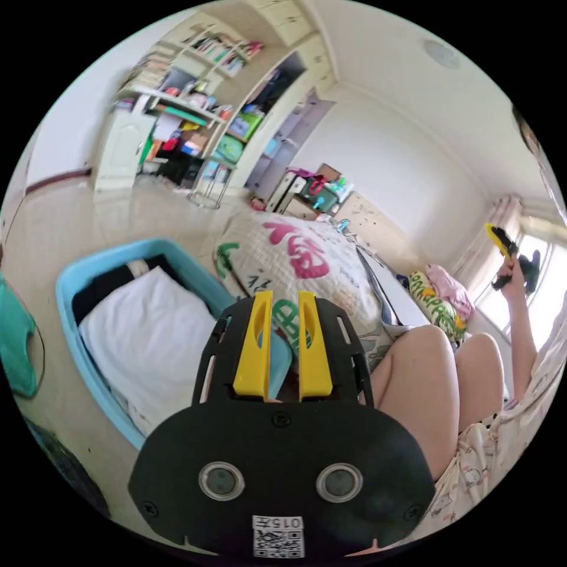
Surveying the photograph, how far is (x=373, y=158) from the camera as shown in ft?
8.00

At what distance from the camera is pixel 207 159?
179.0cm

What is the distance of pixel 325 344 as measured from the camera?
0.08m

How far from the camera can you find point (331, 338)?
8.3 cm

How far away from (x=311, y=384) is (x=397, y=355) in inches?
18.39

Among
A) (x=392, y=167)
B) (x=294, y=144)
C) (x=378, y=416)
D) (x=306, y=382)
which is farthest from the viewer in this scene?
(x=294, y=144)

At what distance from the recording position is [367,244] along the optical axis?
2732 millimetres

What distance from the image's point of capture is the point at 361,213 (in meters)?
2.86

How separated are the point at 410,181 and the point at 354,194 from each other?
4.169ft

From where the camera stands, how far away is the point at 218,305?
0.52 meters

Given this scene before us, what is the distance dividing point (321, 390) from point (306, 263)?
0.44m

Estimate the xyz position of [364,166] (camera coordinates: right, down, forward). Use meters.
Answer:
(1.608, -2.461, 2.568)

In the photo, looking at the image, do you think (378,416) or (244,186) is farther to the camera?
(244,186)

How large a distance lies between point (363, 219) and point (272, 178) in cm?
221.7

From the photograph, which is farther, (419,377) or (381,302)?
(381,302)

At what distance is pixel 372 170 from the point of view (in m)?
2.54

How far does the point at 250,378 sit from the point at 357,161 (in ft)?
12.89

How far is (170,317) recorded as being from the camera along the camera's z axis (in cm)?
39.8

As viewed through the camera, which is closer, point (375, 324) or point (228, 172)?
point (375, 324)

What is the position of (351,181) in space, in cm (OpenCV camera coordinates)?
(134.4, -217.0, 275.7)

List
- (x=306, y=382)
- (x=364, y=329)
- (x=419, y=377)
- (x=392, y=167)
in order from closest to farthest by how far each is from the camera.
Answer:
(x=306, y=382)
(x=419, y=377)
(x=364, y=329)
(x=392, y=167)

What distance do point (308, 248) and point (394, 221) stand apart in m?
3.25

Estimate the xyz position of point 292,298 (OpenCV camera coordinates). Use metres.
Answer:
(0.021, 0.026, 0.464)
